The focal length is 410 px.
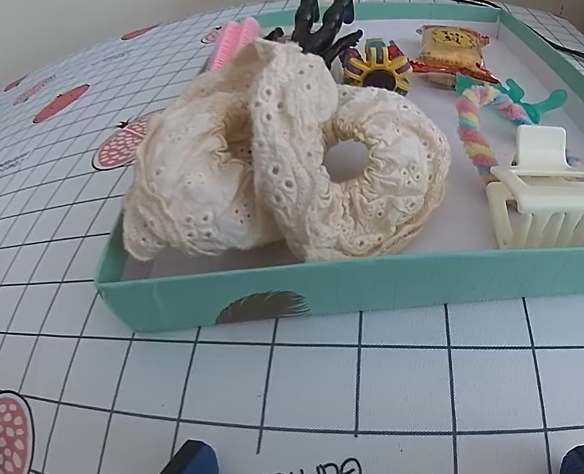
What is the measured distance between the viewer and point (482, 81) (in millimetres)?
219

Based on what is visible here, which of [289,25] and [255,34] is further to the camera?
[289,25]

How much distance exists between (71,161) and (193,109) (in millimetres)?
189

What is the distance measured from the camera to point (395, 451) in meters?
0.101

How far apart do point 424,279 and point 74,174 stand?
24.2 cm

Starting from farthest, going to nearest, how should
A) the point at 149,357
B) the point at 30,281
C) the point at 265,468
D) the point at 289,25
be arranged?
1. the point at 289,25
2. the point at 30,281
3. the point at 149,357
4. the point at 265,468

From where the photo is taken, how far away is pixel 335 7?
0.226m

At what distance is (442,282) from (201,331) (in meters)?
0.085

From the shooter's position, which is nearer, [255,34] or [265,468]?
[265,468]

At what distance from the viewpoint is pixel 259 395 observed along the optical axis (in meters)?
0.122

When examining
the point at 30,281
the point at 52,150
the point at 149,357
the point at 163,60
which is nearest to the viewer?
the point at 149,357

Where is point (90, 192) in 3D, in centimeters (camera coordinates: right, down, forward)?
(-12.3, -3.2, 23.1)

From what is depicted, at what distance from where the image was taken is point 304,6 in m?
0.233

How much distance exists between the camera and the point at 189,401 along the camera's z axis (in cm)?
12.5

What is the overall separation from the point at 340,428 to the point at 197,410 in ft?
0.154

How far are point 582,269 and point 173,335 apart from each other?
0.478 ft

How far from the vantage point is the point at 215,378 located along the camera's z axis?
0.129 metres

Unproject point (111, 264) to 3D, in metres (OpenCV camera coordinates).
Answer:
(-0.065, 0.007, 0.137)

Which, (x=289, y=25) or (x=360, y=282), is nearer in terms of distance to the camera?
(x=360, y=282)

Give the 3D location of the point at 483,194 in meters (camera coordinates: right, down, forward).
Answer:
(0.081, -0.021, 0.164)

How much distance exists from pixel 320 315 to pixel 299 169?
5.2 cm

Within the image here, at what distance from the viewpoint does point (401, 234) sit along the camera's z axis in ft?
0.458

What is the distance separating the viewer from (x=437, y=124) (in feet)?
0.678
